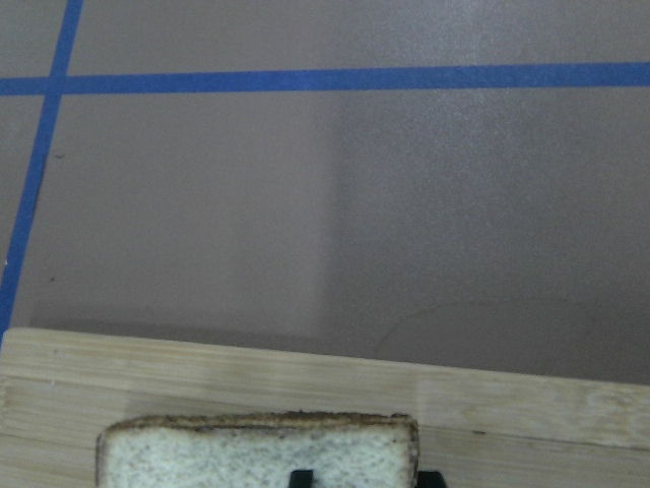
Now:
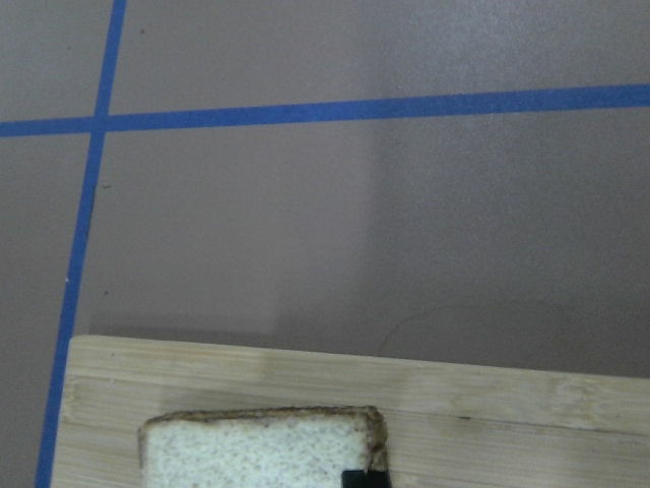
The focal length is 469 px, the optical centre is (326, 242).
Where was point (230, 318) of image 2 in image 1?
[199, 312]
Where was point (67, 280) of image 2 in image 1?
[6, 263]
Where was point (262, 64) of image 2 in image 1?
[248, 25]
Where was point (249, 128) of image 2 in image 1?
[230, 95]
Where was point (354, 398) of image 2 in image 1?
[348, 407]
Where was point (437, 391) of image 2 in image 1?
[446, 400]
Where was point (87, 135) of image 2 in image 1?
[41, 98]
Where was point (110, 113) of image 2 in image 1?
[68, 74]
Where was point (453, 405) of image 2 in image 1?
[465, 416]
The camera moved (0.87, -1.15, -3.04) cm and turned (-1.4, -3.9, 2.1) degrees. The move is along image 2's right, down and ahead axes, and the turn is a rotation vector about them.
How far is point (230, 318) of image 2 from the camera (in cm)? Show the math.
Match in image 1: (199, 312)
Lens distortion: small
With the camera's turn undone = (199, 312) rotated by (1.4, 3.9, -2.1) degrees = (235, 303)
Shift in y = 303 - 318 = -15 px
Pixels from centre = 303 - 242 = 61 px
Depth = (focal length * move down - pixels from centre * move ahead) / shift = (469 * (-1.15) - 61 * (-3.04)) / (-15) = (-539.35 - (-185.44)) / (-15) = -353.91 / (-15) = 23.6 cm
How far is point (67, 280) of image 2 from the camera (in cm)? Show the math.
Match in image 1: (6, 263)
Lens distortion: small
With the camera's turn undone = (6, 263) rotated by (1.4, 3.9, -2.1) degrees = (52, 262)
Shift in y = 262 - 280 = -18 px
Pixels from centre = 262 - 242 = 20 px
Depth = (focal length * move down - pixels from centre * move ahead) / shift = (469 * (-1.15) - 20 * (-3.04)) / (-18) = (-539.35 - (-60.8)) / (-18) = -478.55 / (-18) = 26.6 cm
